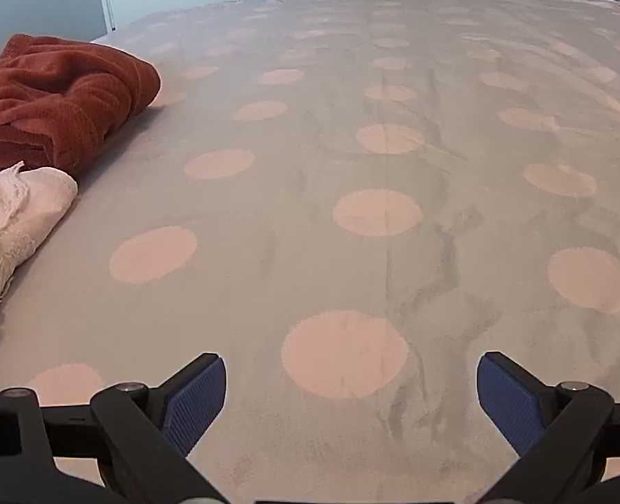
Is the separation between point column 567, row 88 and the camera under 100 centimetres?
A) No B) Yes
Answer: B) Yes
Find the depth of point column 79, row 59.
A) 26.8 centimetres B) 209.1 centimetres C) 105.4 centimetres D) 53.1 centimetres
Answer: D) 53.1 centimetres
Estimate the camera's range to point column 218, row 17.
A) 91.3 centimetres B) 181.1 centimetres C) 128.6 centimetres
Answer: C) 128.6 centimetres
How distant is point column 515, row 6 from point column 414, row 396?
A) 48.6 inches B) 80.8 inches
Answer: A) 48.6 inches
